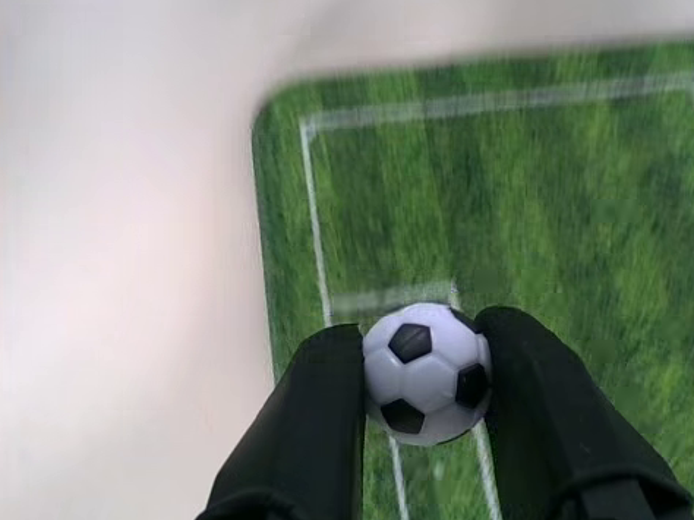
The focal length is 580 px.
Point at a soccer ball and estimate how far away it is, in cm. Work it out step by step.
Location: (426, 374)
Edges: (427, 302), (427, 446)
Span in the image = 446 - 302 = 144 px
True span: about 2.2 cm
Depth = focal length * true span / span in the image = 580 * 2.2 / 144 = 8.9 cm
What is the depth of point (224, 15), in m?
0.177
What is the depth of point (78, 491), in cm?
13.0
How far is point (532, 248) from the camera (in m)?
0.154
